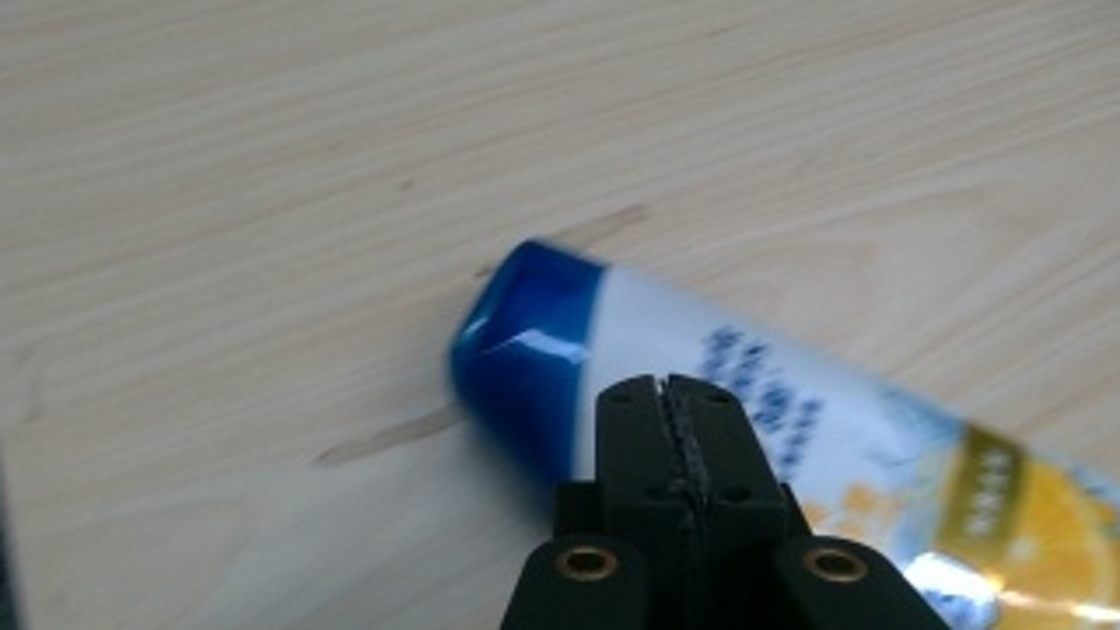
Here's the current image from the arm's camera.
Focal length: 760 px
Query: Which appears later when sweeping across the photo from left to right, the blue-capped white bottle located at (1076, 575) or the blue cap located at (519, 348)?
Result: The blue-capped white bottle.
Query: Which direction, right or left as seen in the image, should the blue-capped white bottle located at (1076, 575) be nudged to get it closer to the blue cap located at (519, 348)?
Result: Left.
